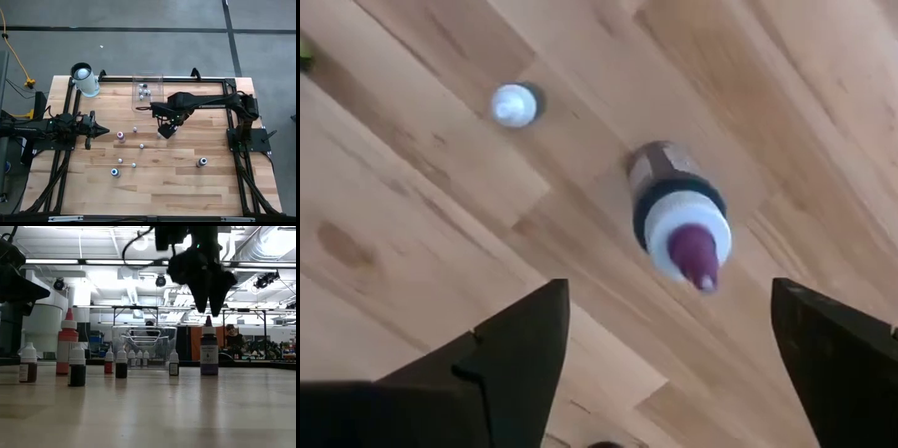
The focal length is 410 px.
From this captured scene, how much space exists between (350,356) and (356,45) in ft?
0.599

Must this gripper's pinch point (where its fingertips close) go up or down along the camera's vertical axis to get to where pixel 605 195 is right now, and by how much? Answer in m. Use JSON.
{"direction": "up", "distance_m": 0.035}

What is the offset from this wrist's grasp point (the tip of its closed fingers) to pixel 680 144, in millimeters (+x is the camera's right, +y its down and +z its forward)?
(23, -61, 102)

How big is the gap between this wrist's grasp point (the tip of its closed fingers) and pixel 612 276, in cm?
13.1

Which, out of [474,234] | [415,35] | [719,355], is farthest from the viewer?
[719,355]

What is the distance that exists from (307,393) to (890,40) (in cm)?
25.2

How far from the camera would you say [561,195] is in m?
0.222

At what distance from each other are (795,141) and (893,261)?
10.3 cm

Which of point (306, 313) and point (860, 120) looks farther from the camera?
point (306, 313)

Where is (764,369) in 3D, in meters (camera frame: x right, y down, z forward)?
(0.112, 0.098, 0.260)

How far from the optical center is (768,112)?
0.203 meters

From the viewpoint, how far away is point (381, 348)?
259 mm

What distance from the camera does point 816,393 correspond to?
0.080 m

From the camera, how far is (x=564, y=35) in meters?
0.194

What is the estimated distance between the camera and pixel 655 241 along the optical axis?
12.7cm

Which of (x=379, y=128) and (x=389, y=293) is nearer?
(x=379, y=128)

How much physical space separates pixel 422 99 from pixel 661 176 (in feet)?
0.434

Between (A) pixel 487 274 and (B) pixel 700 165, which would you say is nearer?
(B) pixel 700 165

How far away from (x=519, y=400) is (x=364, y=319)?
0.220 m

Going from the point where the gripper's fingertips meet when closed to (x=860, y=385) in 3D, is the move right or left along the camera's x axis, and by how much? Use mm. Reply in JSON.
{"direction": "right", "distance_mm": 26}

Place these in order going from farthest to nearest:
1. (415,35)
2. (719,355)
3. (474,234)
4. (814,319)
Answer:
(719,355)
(474,234)
(415,35)
(814,319)

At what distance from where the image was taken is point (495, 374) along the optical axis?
0.064 m

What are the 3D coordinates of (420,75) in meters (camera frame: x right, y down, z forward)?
(-0.086, -0.072, 0.203)

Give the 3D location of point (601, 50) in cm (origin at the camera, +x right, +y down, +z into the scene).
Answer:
(0.1, -8.4, 19.6)

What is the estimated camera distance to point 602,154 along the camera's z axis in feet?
0.700

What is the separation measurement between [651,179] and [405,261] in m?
0.161

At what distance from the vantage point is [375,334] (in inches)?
10.06
